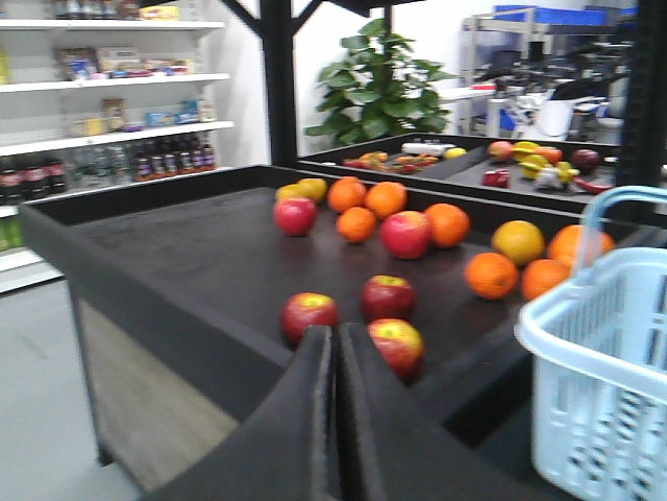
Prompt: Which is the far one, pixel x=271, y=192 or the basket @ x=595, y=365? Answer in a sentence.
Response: Checking pixel x=271, y=192 against the basket @ x=595, y=365, the farther from the camera turns out to be pixel x=271, y=192.

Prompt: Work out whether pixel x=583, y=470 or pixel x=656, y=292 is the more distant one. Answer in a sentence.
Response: Between pixel x=583, y=470 and pixel x=656, y=292, the object deeper in the scene is pixel x=656, y=292.

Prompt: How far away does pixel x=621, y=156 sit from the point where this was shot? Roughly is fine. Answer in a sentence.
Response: From where the picture was taken, pixel x=621, y=156 is about 36 inches away.

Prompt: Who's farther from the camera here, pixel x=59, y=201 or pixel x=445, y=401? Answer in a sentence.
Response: Between pixel x=59, y=201 and pixel x=445, y=401, the greater distance from the camera belongs to pixel x=59, y=201.

